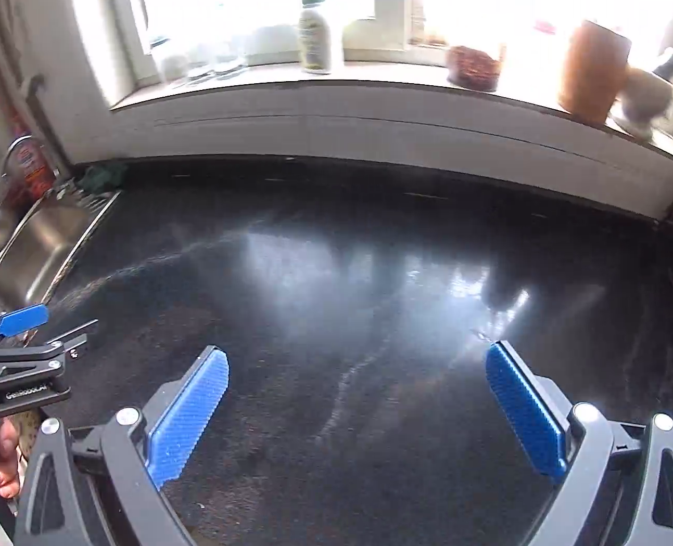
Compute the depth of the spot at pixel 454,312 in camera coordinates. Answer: 34.8 centimeters
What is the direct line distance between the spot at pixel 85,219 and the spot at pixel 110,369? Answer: 41.8 centimeters
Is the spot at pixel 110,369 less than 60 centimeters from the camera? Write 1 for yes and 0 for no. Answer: 1
